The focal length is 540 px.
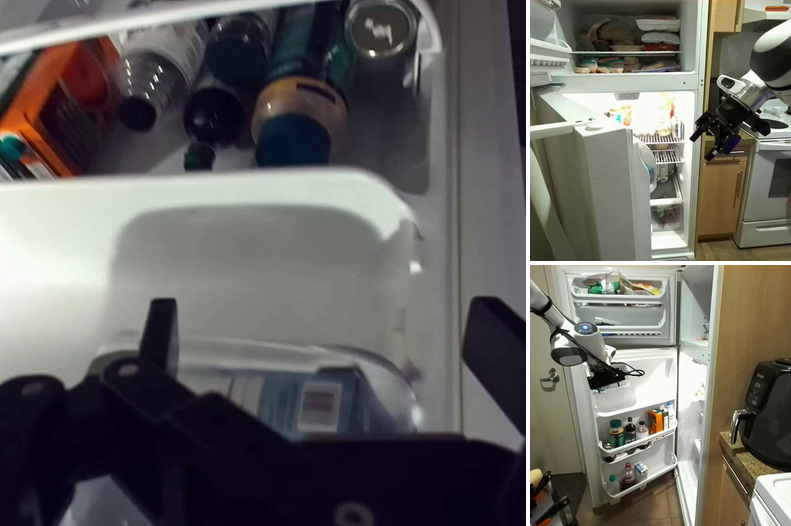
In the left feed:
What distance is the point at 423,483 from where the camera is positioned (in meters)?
0.09

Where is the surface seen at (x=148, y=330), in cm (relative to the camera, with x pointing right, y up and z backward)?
(-3.0, -1.7, -13.5)

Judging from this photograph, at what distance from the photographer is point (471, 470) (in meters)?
0.09

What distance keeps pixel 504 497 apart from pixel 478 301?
9.3 cm

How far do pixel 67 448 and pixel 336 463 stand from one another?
5.7 centimetres

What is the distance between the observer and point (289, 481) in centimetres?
7.6

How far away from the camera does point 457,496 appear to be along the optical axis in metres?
0.09

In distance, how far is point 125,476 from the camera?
113 millimetres

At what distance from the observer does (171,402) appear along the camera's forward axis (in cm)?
10.0

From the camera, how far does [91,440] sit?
0.366 feet

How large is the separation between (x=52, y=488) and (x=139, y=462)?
18mm

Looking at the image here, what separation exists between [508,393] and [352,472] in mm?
73

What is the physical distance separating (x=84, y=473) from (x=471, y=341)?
0.12 meters

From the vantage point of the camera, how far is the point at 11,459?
0.09 meters

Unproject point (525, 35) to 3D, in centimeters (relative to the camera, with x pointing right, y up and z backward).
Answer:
(53.6, 46.8, -114.7)

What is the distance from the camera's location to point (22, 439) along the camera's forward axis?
0.09m

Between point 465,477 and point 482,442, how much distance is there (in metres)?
0.01

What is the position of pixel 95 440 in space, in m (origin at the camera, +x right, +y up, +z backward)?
(-0.036, -0.038, -0.112)
